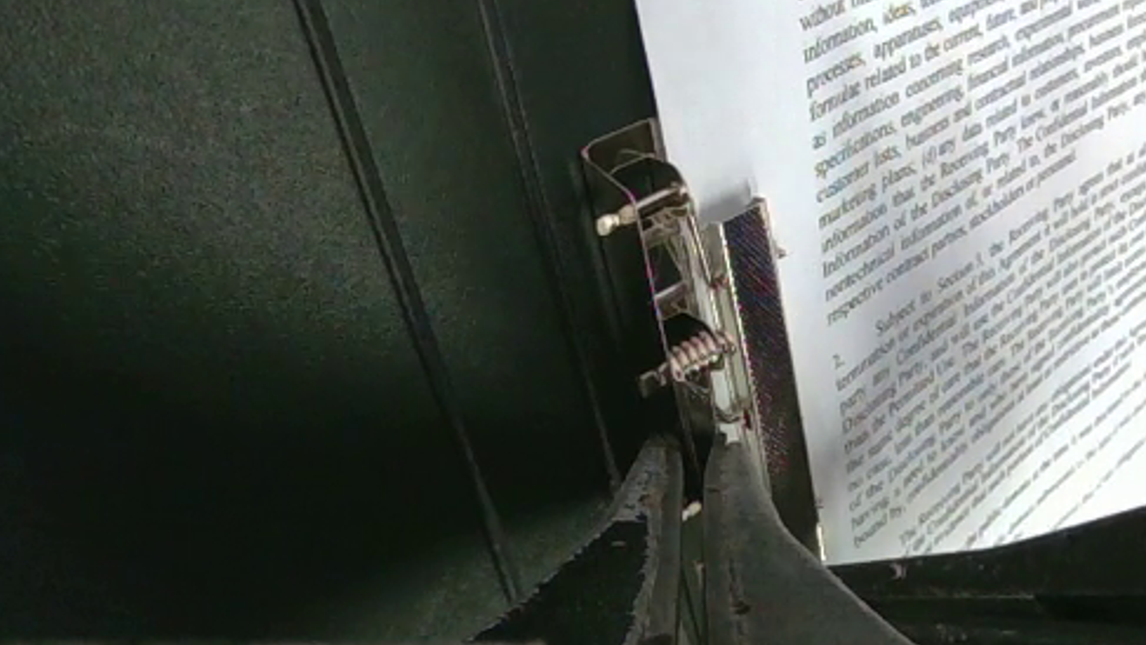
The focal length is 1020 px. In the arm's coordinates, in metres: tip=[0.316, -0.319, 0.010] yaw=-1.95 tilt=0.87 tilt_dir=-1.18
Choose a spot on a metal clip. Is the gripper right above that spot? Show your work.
Metal clip: at (683, 300)
Where the gripper would land: (663, 448)
Gap right in the picture ≈ 0.002 m
Gap up in the picture ≈ 0.023 m
Picture right, in the arm's axes = (cos(yaw), sin(yaw)) = (cos(-1.95), sin(-1.95)) = (-0.370, -0.929)
Picture up, in the arm's axes = (-sin(yaw), cos(yaw)) = (0.929, -0.370)
Move = gap right × picture right + gap up × picture up = 0.002 × (-0.370, -0.929) + 0.023 × (0.929, -0.370) = (0.021, -0.010) m
Target = tip + move = (0.316, -0.319) + (0.021, -0.010) = (0.337, -0.329) m
Distance to move = √(0.021² + (-0.010)²) = 0.023 m
Lined up (within 0.02 m)? 0.023 ≥ 0.02, so no
